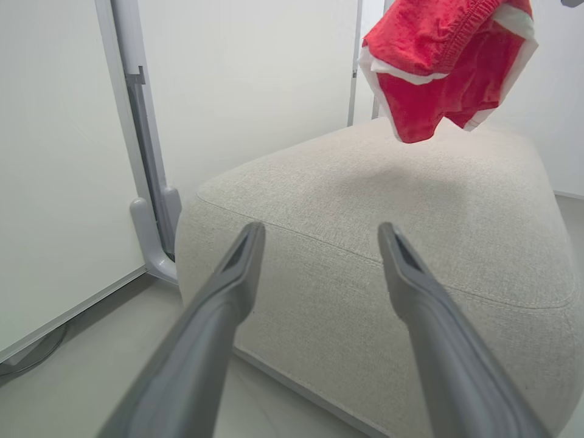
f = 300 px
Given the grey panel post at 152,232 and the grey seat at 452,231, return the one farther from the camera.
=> grey panel post
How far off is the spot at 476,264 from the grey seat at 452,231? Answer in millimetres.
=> 47
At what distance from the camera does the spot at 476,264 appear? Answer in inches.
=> 10.6
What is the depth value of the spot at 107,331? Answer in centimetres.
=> 66.6
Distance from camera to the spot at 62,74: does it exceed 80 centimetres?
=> no
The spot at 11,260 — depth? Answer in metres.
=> 0.512
